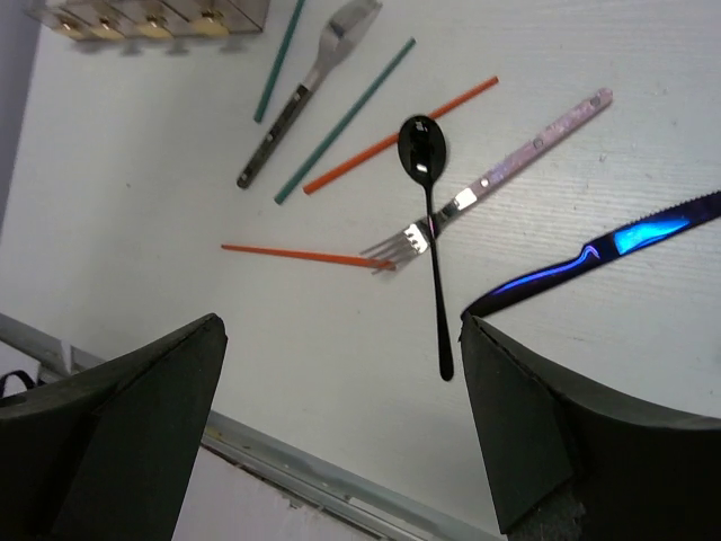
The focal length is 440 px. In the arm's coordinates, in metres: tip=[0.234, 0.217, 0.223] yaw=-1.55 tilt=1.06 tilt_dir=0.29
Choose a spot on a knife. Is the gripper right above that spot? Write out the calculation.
Knife: at (679, 219)
Where the gripper would land: (472, 327)
Error right in the image ≈ 0.137 m
Error up in the image ≈ 0.070 m
Image right, in the arm's axes = (cos(yaw), sin(yaw)) = (cos(-1.55), sin(-1.55)) = (0.021, -1.000)
Image up, in the arm's axes = (-sin(yaw), cos(yaw)) = (1.000, 0.021)
Move = error right × image right + error up × image up = 0.137 × (0.021, -1.000) + 0.070 × (1.000, 0.021) = (0.073, -0.136) m
New position = tip + move = (0.234, 0.217) + (0.073, -0.136) = (0.307, 0.081) m
Distance to move = √(0.073² + (-0.136)²) = 0.154 m
Lined up (within 0.02 m)? 0.154 ≥ 0.02, so no
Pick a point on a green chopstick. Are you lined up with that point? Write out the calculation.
Green chopstick: at (399, 56)
Where the gripper would land: (472, 327)
Error right in the image ≈ -0.054 m
Error up in the image ≈ 0.231 m
Image right, in the arm's axes = (cos(yaw), sin(yaw)) = (cos(-1.55), sin(-1.55)) = (0.021, -1.000)
Image up, in the arm's axes = (-sin(yaw), cos(yaw)) = (1.000, 0.021)
Move = error right × image right + error up × image up = -0.054 × (0.021, -1.000) + 0.231 × (1.000, 0.021) = (0.230, 0.059) m
New position = tip + move = (0.234, 0.217) + (0.230, 0.059) = (0.464, 0.276) m
Distance to move = √(0.230² + 0.059²) = 0.237 m
Lined up (within 0.02 m)? 0.237 ≥ 0.02, so no
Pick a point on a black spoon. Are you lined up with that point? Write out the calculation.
Black spoon: at (421, 141)
Where the gripper would land: (472, 327)
Error right in the image ≈ -0.030 m
Error up in the image ≈ 0.144 m
Image right, in the arm's axes = (cos(yaw), sin(yaw)) = (cos(-1.55), sin(-1.55)) = (0.021, -1.000)
Image up, in the arm's axes = (-sin(yaw), cos(yaw)) = (1.000, 0.021)
Move = error right × image right + error up × image up = -0.030 × (0.021, -1.000) + 0.144 × (1.000, 0.021) = (0.143, 0.033) m
New position = tip + move = (0.234, 0.217) + (0.143, 0.033) = (0.377, 0.250) m
Distance to move = √(0.143² + 0.033²) = 0.147 m
Lined up (within 0.02 m)? 0.147 ≥ 0.02, so no
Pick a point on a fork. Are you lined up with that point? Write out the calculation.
Fork: at (409, 242)
Where the gripper would land: (472, 327)
Error right in the image ≈ -0.049 m
Error up in the image ≈ 0.069 m
Image right, in the arm's axes = (cos(yaw), sin(yaw)) = (cos(-1.55), sin(-1.55)) = (0.021, -1.000)
Image up, in the arm's axes = (-sin(yaw), cos(yaw)) = (1.000, 0.021)
Move = error right × image right + error up × image up = -0.049 × (0.021, -1.000) + 0.069 × (1.000, 0.021) = (0.068, 0.050) m
New position = tip + move = (0.234, 0.217) + (0.068, 0.050) = (0.302, 0.267) m
Distance to move = √(0.068² + 0.050²) = 0.084 m
Lined up (within 0.02 m)? 0.084 ≥ 0.02, so no
